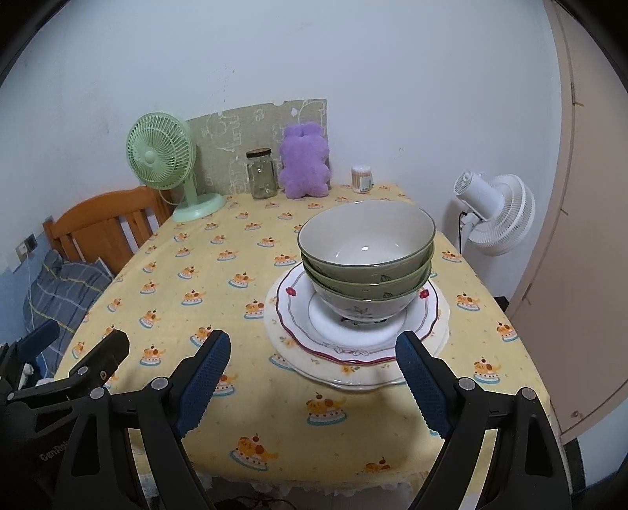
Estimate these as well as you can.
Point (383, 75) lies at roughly 519 millimetres from the camera.
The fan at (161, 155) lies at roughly 442 millimetres from the camera.
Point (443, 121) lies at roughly 591 millimetres from the camera.
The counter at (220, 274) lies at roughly 385 millimetres from the camera.
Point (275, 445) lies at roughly 172 millimetres from the camera.
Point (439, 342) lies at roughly 203 millimetres from the camera.
